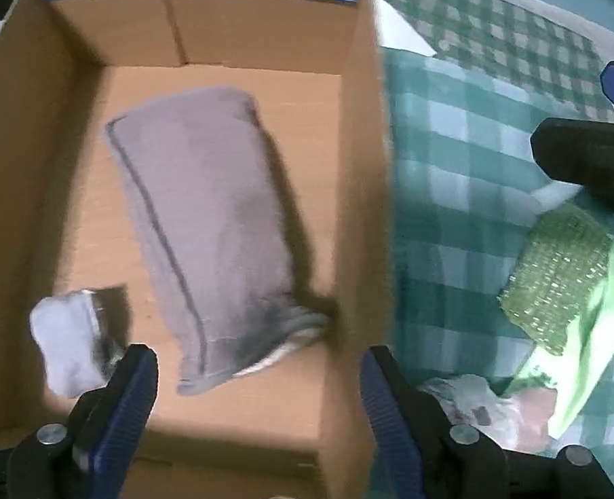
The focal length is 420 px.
**Work out how far pixel (x=15, y=86) is from the camera's viewpoint. Report lengths in inches.**
approximately 8.2 inches

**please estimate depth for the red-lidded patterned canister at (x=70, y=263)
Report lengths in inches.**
not in frame

**Locate a checked tablecloth and estimate the distance from the camera (inches).**
(x=463, y=194), 12.0 inches

